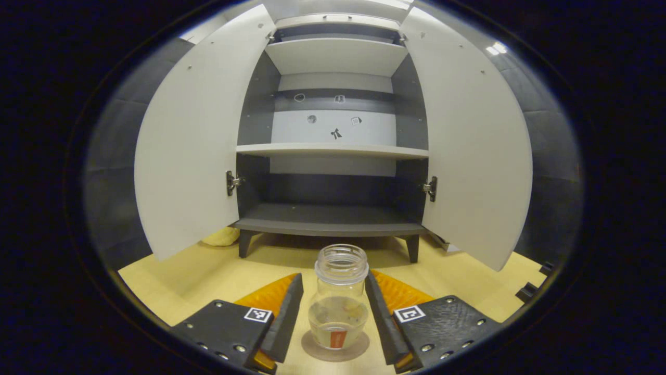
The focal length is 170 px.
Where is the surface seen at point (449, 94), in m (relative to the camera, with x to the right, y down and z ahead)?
(0.246, -0.230, 0.224)

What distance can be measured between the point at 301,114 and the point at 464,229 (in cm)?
66.6

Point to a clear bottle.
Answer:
(341, 297)

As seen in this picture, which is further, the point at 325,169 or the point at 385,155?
the point at 325,169

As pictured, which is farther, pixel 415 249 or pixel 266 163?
pixel 266 163

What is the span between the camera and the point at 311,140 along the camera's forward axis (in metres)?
0.611

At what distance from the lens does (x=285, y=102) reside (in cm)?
57.4

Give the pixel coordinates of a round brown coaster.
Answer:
(359, 347)

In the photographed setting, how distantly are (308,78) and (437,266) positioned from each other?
3.000 ft

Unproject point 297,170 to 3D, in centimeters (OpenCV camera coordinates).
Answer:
(-12.8, -8.5, 59.5)

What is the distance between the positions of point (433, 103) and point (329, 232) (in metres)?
0.437

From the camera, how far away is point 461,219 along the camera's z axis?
0.771 feet

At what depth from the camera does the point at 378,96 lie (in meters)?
0.578

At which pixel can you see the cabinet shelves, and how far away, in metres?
[333,151], 0.366 metres

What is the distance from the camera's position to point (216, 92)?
0.730 feet

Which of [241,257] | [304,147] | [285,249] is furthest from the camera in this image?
[285,249]

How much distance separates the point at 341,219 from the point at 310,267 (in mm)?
177

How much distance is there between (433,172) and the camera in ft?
1.115

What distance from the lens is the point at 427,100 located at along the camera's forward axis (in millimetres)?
321

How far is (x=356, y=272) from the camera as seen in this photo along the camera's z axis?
0.119 m
